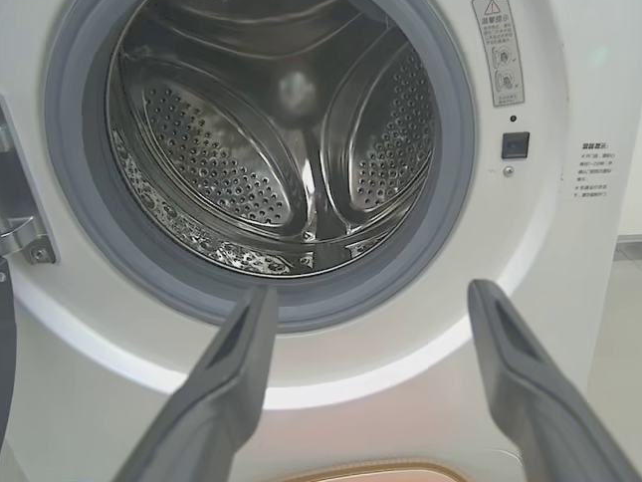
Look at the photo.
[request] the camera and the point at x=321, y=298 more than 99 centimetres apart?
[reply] No.
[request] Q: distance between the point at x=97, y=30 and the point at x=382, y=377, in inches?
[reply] 13.6 inches.
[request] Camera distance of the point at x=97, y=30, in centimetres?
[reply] 34.0 centimetres.
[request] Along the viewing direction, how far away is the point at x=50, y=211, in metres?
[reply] 0.400 metres.
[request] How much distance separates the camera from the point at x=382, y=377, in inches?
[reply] 16.8 inches.
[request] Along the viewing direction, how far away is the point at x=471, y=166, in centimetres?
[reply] 34.1 centimetres.
